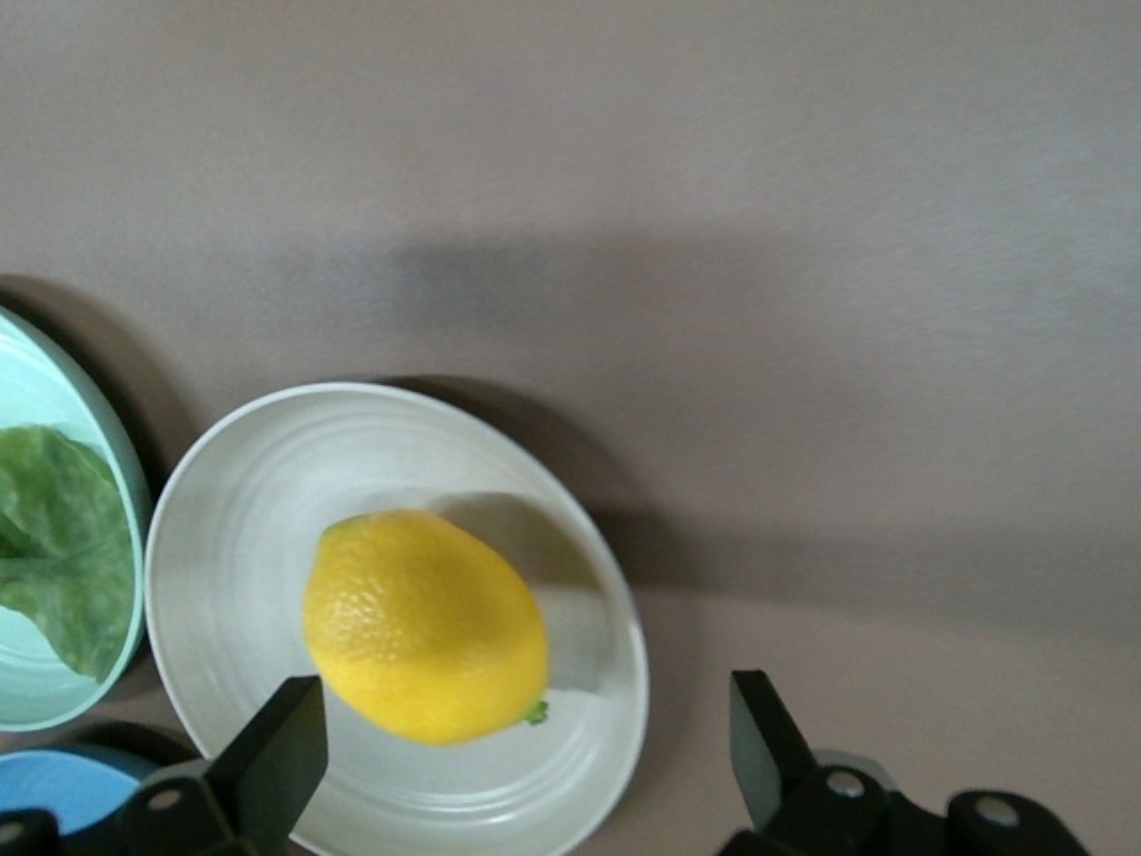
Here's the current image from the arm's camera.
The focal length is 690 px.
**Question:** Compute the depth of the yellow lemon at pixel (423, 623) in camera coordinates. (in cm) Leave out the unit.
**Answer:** 19.4

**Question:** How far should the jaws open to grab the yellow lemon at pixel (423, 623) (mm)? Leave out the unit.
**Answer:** 67

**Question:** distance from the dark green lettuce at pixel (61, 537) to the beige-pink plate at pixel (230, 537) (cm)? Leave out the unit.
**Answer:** 10.4

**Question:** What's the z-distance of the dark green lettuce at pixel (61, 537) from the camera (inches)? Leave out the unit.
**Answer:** 12.0

